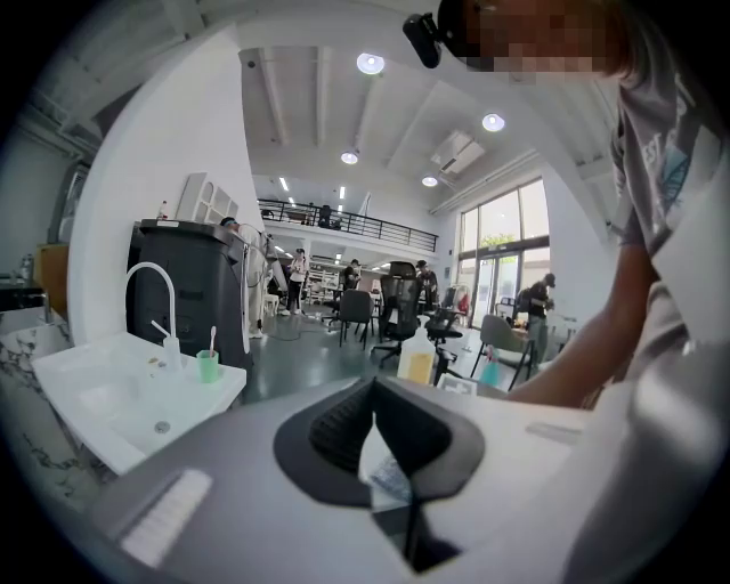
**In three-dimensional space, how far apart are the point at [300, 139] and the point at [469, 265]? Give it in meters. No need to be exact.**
7.6 m.

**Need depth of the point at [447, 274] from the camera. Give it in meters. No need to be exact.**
6.1 m.

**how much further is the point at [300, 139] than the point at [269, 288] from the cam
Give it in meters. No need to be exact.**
0.8 m.

